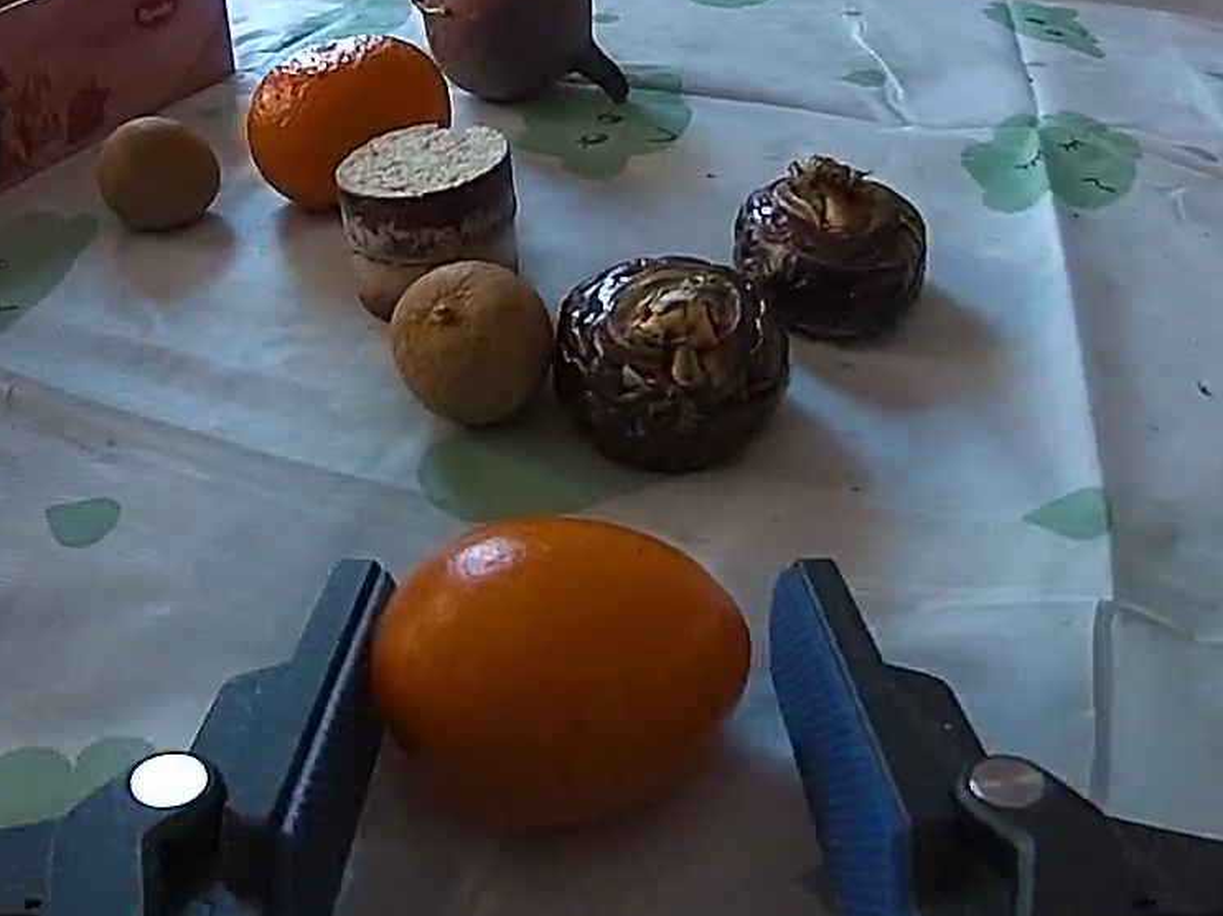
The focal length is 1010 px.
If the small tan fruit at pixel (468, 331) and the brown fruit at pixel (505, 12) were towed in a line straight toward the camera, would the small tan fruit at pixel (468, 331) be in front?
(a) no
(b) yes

(b) yes

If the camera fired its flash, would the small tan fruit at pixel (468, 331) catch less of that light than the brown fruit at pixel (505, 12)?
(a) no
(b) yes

(a) no

